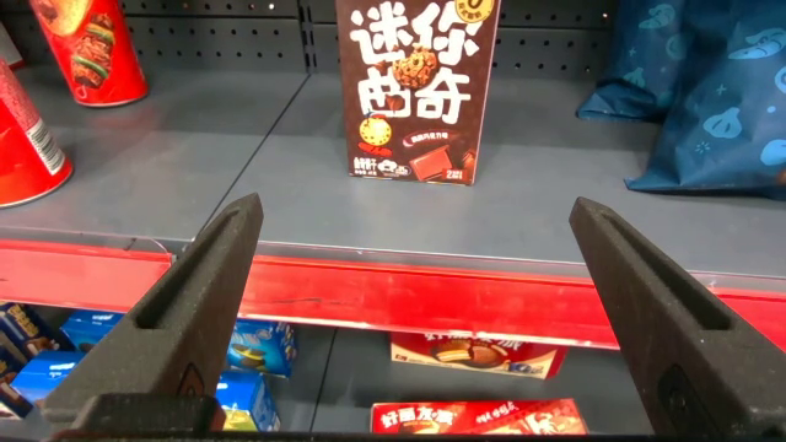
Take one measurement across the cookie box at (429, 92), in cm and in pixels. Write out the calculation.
Physical size: about 9.0 cm
Edges: (344, 92), (486, 92)
Size in pixels = 486 - 344 = 142 px
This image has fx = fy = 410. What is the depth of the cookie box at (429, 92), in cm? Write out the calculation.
Distance from the camera = focal length * physical size / size in pixels = 410 * 9.0 / 142 = 26.0 cm
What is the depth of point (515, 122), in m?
0.38
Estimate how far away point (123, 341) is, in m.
0.07
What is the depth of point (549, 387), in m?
0.63
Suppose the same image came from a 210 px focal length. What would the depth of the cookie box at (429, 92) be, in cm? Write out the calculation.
Distance from the camera = focal length * physical size / size in pixels = 210 * 9.0 / 142 = 13.3 cm
